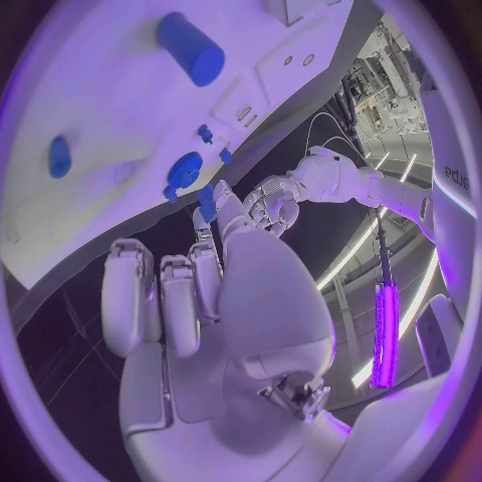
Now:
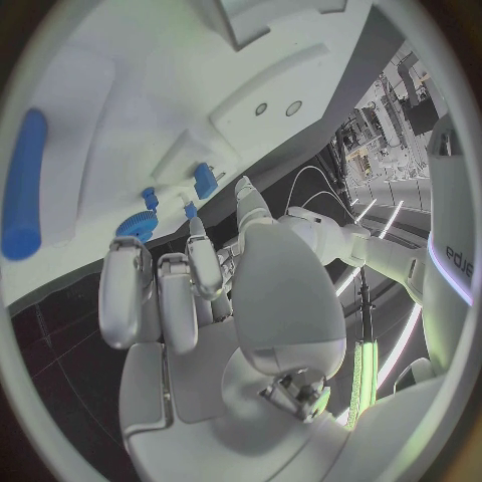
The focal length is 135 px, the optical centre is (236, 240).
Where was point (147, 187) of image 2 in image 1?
[203, 123]
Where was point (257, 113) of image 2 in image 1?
[285, 64]
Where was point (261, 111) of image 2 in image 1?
[288, 62]
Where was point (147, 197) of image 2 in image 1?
[202, 133]
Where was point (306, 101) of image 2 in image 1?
[317, 54]
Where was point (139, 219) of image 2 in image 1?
[189, 158]
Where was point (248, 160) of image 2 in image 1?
[273, 105]
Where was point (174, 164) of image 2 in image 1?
[228, 101]
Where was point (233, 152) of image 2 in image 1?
[264, 96]
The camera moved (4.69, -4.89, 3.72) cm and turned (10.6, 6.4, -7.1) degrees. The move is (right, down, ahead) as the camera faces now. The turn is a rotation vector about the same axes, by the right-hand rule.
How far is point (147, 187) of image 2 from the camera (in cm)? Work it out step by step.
In image 1: (203, 123)
Lens distortion: too large to triangulate
Estimated depth ≈ 11.6 cm
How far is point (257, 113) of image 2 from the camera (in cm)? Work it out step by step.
In image 1: (285, 64)
Lens distortion: too large to triangulate
Estimated depth ≈ 10.5 cm
